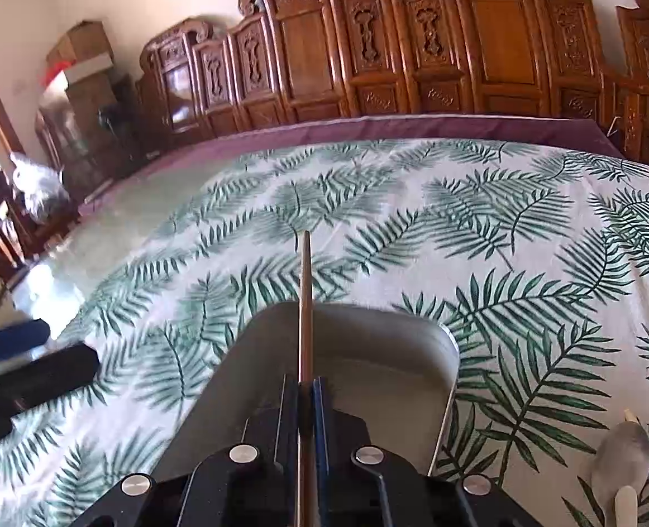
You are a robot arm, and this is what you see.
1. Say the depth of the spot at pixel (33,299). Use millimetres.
457
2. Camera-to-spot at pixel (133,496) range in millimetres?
53
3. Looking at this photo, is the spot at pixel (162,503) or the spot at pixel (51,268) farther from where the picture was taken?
spot at pixel (51,268)
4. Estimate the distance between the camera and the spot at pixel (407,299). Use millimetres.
259
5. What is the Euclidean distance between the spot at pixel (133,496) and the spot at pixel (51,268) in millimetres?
706
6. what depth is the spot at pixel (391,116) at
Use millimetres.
1055
